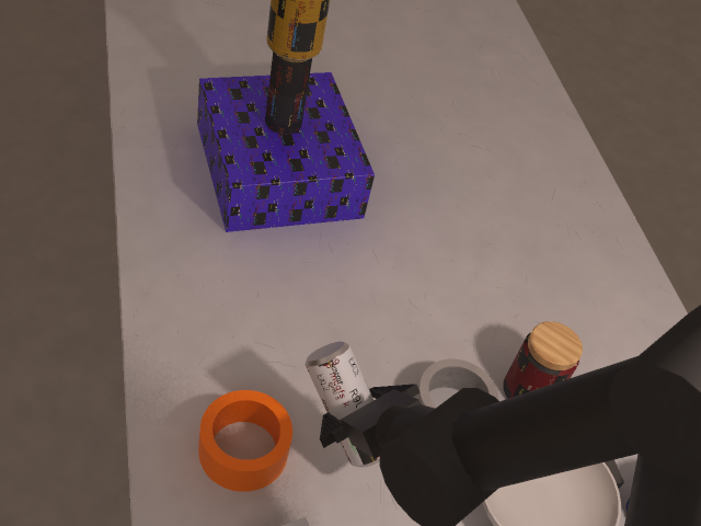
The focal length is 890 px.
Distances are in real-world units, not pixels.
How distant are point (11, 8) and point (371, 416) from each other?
2.075m

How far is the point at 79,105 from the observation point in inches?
89.85

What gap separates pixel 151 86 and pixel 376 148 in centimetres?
37.4

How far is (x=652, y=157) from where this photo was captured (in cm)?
253.2

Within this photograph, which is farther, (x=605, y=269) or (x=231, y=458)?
(x=605, y=269)

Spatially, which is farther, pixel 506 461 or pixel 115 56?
pixel 115 56

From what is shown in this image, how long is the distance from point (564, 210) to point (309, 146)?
16.67 inches

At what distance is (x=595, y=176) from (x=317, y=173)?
19.89 inches

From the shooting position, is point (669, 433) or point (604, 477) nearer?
point (669, 433)

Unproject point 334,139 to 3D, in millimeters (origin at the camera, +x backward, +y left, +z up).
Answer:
(-1278, 23, 177)

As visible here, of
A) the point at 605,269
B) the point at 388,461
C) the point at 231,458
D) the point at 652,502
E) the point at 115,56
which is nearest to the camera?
the point at 652,502

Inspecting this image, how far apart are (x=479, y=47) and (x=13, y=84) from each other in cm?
127.9

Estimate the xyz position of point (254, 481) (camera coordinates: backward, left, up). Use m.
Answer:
(-0.986, 0.106, -0.242)

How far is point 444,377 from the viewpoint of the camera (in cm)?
111.8

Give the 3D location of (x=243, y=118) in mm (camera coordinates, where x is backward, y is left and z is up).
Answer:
(-1276, 153, 206)

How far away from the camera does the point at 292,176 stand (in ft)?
3.983

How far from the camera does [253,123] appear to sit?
50.11 inches

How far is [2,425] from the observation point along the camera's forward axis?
5.489 feet

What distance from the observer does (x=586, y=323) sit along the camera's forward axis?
4.094 feet

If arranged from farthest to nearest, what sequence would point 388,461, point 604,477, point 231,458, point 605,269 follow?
point 605,269, point 604,477, point 231,458, point 388,461

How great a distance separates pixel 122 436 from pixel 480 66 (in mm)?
963

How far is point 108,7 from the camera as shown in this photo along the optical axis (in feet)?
5.072

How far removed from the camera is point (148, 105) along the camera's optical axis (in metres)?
1.396
